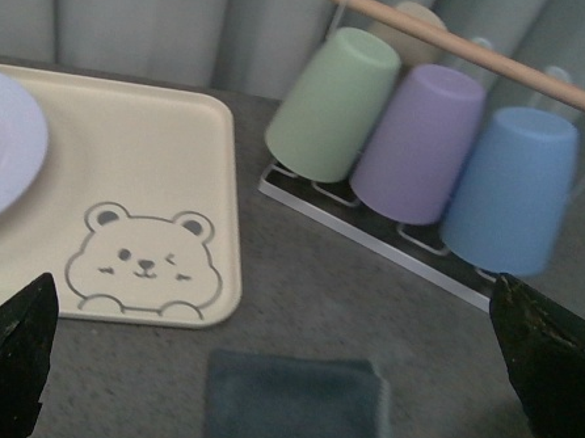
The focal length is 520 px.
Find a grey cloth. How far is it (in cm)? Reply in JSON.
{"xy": [289, 418], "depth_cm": 32.5}
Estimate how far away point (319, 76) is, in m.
0.40
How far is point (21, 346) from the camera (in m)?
0.09
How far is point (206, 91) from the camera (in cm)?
59.8
